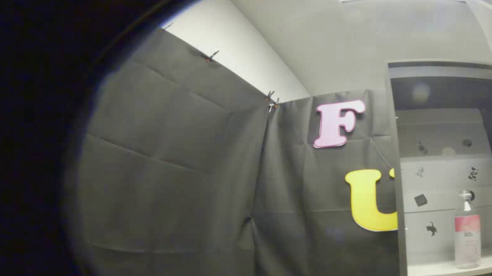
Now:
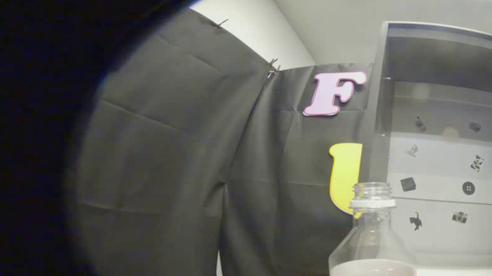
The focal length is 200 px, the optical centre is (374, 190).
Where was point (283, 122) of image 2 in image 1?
[297, 156]
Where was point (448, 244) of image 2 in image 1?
[462, 242]
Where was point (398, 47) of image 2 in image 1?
[400, 86]
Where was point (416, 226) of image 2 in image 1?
[432, 232]
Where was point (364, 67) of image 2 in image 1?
[360, 95]
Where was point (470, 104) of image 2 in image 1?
[460, 124]
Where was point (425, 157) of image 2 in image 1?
[430, 176]
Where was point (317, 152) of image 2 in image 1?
[334, 181]
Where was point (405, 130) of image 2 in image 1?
[411, 155]
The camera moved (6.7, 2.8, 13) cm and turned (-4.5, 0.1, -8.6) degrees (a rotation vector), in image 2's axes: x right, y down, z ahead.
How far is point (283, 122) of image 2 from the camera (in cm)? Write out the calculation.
Same point in image 1: (297, 156)
Lens distortion: too large to triangulate
Depth ≈ 88.1 cm
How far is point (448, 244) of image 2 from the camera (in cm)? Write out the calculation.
Same point in image 1: (462, 242)
Lens distortion: too large to triangulate
Depth ≈ 52.8 cm
